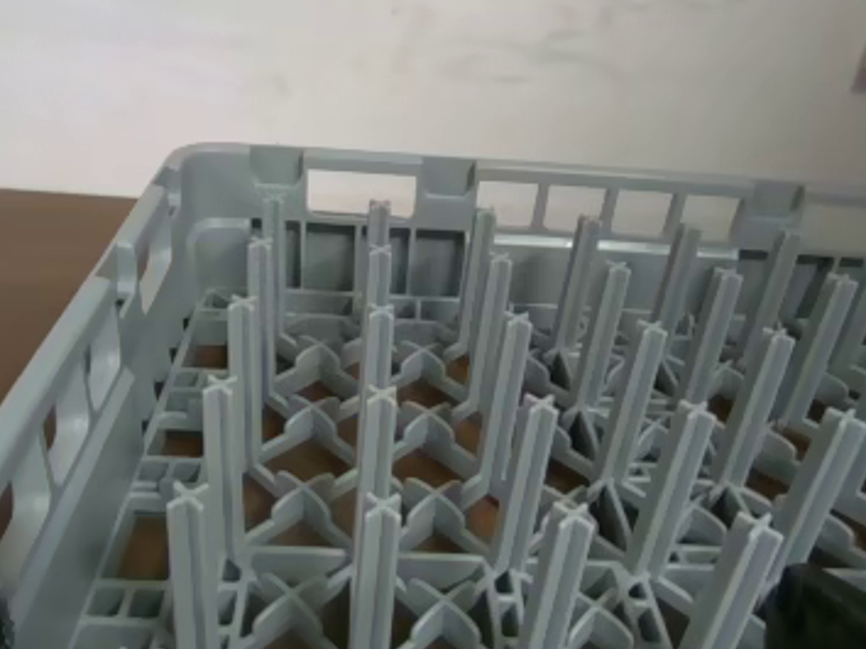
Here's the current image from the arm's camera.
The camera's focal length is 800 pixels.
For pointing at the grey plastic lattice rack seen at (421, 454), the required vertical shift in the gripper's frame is down.
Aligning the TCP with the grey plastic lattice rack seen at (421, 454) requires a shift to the right.
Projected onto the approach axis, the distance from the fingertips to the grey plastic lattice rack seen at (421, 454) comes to 23.5 centimeters.
